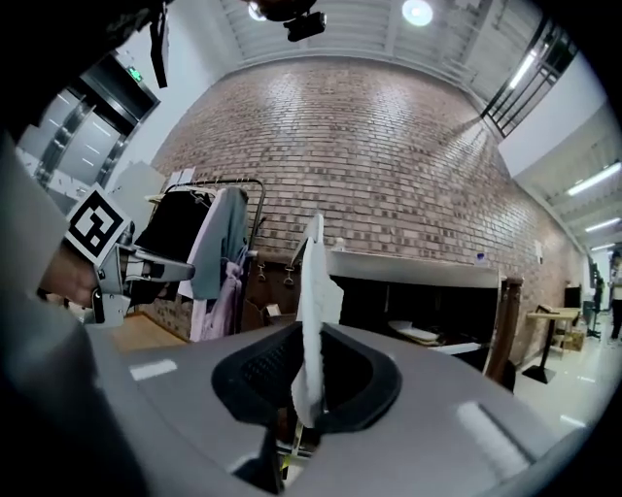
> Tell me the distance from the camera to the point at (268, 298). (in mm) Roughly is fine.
477 mm
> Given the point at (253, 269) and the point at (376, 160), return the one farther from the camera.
the point at (376, 160)
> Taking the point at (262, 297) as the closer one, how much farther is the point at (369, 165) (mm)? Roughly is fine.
531 mm
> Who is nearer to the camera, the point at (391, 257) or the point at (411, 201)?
the point at (391, 257)
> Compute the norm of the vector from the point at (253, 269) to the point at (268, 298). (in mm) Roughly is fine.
126 mm
